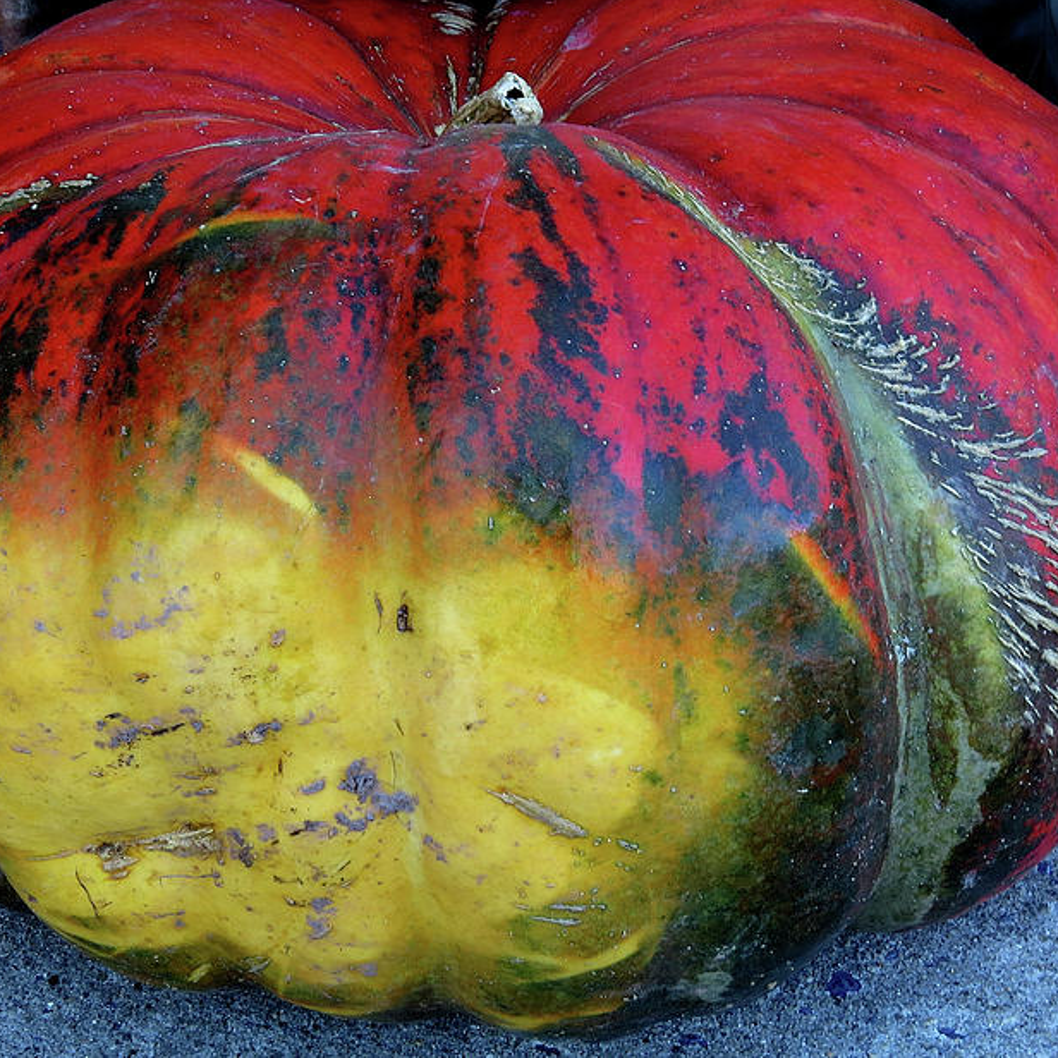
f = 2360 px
Operator: Give the 3D distance separating the pumpkin stem at (498, 105) and the pumpkin at (471, 483). Roughly is fine.
Robot: 135 millimetres
Operator: Estimate depth: the spot at (562, 285). Roughly is fine.
Robot: 556 millimetres
Operator: Is the spot at (976, 112) nearer to the camera than the pumpkin at (471, 483), or the other way round?
Robot: the pumpkin at (471, 483)
Operator: Check whether the distance from the camera to the pumpkin stem is below 1000 millimetres.
Robot: yep
Operator: How far does the camera sit from the spot at (11, 651)? Roughly is fine.
Robot: 559 millimetres
Operator: Estimate the camera's range to the spot at (1010, 299). Roughly is fine.
Robot: 596 millimetres
